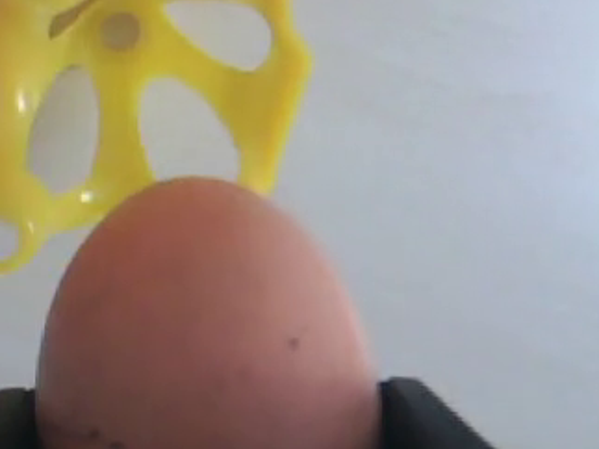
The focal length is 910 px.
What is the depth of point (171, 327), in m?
0.10
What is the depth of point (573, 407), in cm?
26.4
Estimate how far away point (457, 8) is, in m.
0.20
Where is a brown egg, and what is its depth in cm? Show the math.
Pixel: (206, 392)
Endpoints: (39, 423), (377, 423)
Span in the image = 377 - 39 = 338 px
Physical span ≈ 3.9 cm
Distance from the camera = focal length · physical span / span in the image = 910 · 3.9 / 338 = 10.5 cm
